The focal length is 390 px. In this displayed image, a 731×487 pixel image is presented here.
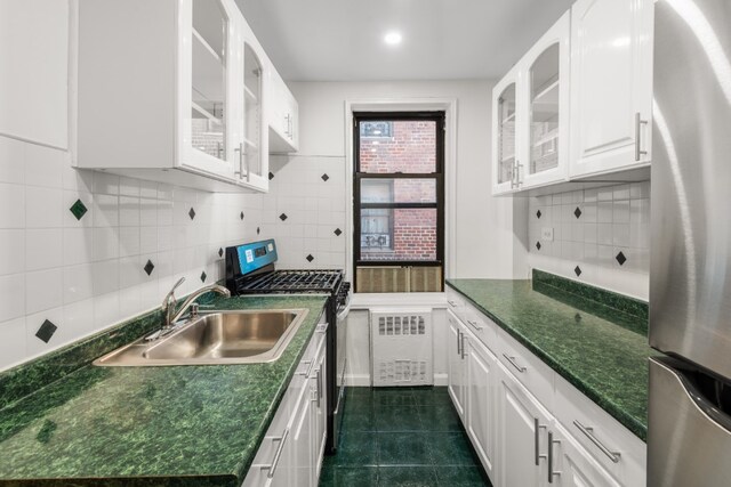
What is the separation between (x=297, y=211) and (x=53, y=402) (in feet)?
7.68

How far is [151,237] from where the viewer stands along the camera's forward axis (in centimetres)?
156

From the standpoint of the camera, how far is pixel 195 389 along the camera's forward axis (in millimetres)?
988

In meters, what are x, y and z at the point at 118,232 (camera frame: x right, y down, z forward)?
(-0.86, -0.04, 1.35)

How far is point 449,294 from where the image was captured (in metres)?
2.74

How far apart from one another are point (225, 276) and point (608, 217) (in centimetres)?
216

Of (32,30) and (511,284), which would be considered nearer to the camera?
(32,30)

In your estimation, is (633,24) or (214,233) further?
(214,233)

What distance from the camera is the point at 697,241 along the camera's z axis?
51 cm

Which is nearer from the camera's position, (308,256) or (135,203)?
(135,203)

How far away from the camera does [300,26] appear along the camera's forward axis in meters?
2.29

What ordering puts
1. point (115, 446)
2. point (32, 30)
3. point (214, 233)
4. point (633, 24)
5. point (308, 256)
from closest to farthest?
point (115, 446)
point (32, 30)
point (633, 24)
point (214, 233)
point (308, 256)

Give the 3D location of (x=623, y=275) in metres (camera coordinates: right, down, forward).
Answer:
(1.26, 0.16, 1.89)

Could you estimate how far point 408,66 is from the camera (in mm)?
2859

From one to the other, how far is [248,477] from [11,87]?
107 centimetres

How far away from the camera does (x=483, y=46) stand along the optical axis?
254 cm

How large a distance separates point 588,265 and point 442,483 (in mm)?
1410

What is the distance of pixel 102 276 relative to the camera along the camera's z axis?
1.27 meters

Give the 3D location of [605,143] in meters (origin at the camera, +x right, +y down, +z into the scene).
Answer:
(0.89, -0.37, 1.43)

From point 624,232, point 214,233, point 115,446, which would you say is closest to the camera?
point 115,446

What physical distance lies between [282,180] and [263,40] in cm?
105

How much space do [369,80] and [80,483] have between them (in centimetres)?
306

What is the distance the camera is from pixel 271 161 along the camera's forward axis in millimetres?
3182
